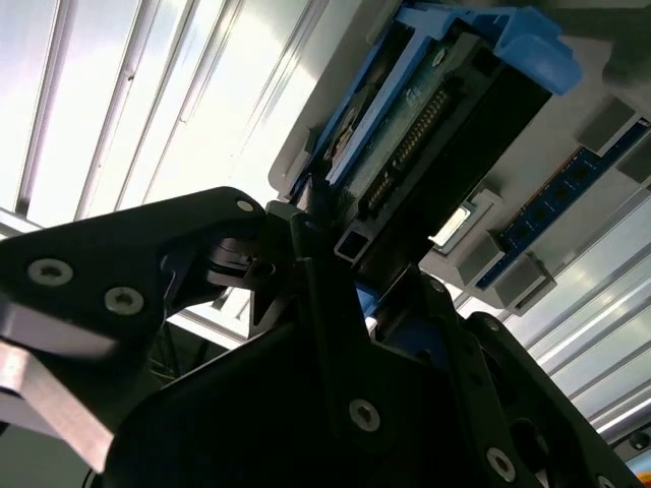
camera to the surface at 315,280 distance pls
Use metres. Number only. 0.093
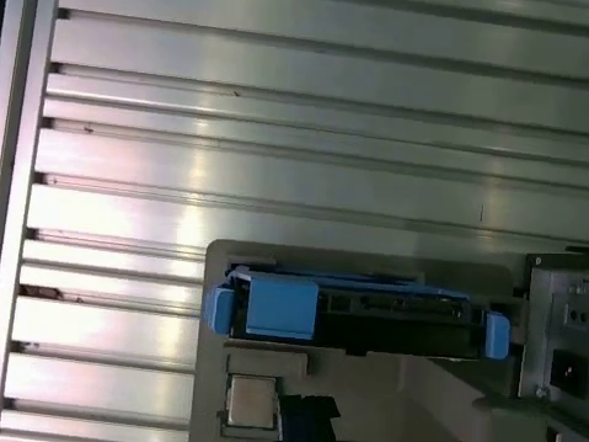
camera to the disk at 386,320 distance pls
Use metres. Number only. 0.193
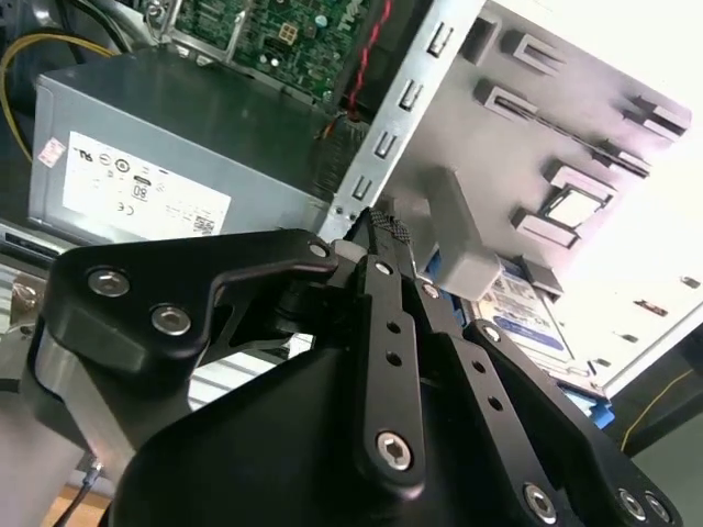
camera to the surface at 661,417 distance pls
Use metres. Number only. 1.704
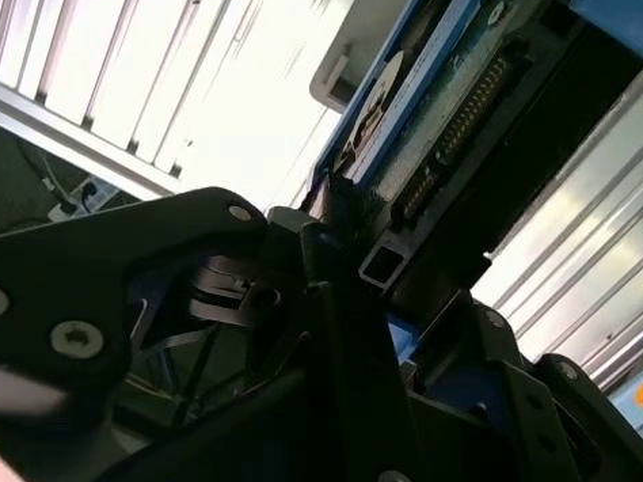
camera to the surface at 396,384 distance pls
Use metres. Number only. 0.084
